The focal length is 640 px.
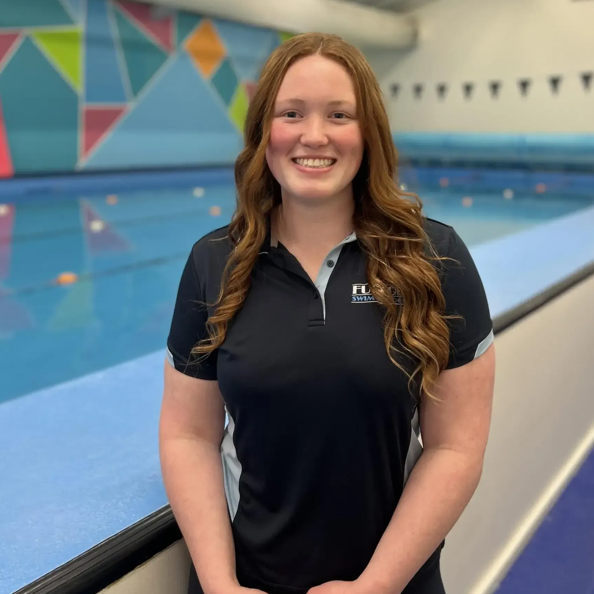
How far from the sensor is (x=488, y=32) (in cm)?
858

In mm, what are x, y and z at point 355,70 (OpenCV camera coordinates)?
(66, -256, 721)

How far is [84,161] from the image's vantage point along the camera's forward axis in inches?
272

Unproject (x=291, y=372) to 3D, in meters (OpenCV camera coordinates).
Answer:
(-0.01, 0.08, 0.69)

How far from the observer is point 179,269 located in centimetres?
363

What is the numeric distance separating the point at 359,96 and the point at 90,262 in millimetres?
3268

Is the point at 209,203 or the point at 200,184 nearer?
the point at 209,203

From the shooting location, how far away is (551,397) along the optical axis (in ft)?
5.54

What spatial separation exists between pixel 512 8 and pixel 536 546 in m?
8.35

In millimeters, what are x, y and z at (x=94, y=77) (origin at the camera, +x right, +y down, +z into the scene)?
(-2167, -2342, 6820)

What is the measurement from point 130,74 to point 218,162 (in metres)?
1.62

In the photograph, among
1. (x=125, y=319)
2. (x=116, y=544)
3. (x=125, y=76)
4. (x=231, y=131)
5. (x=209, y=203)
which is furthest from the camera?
(x=231, y=131)

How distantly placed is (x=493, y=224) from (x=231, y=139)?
448cm

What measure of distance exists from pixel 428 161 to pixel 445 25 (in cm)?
234

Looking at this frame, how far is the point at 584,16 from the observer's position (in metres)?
7.80

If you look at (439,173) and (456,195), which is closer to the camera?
(456,195)

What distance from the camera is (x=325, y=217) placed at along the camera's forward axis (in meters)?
0.77

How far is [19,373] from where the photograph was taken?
2262 millimetres

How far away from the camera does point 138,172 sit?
23.6 ft

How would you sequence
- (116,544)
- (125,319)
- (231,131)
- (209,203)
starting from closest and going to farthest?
(116,544) < (125,319) < (209,203) < (231,131)

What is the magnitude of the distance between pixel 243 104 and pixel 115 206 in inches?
133

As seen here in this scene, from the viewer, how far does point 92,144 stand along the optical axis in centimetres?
695

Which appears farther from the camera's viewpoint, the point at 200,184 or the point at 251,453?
the point at 200,184
